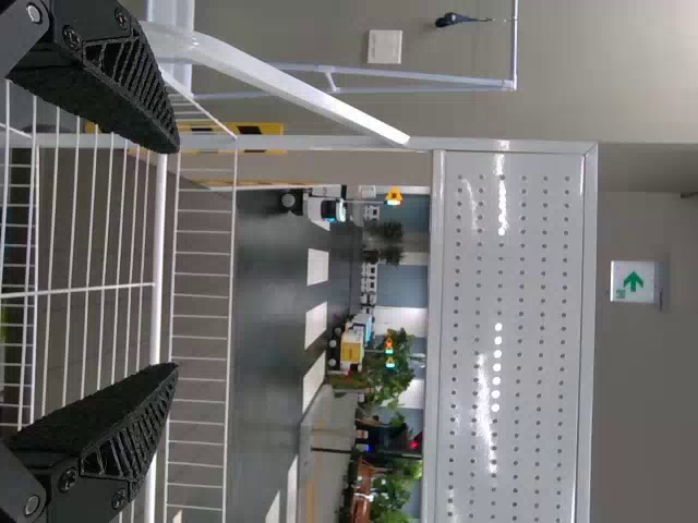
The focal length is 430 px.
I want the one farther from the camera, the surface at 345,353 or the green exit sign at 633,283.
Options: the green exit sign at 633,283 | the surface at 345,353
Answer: the surface at 345,353
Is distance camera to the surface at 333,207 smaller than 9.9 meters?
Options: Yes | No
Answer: Yes
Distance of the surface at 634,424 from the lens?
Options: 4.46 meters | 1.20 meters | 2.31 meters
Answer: 2.31 meters
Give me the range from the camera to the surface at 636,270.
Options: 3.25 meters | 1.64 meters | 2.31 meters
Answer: 2.31 meters
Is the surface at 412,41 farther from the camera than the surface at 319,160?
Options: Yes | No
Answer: No
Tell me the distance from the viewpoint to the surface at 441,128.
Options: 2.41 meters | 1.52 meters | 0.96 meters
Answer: 1.52 meters
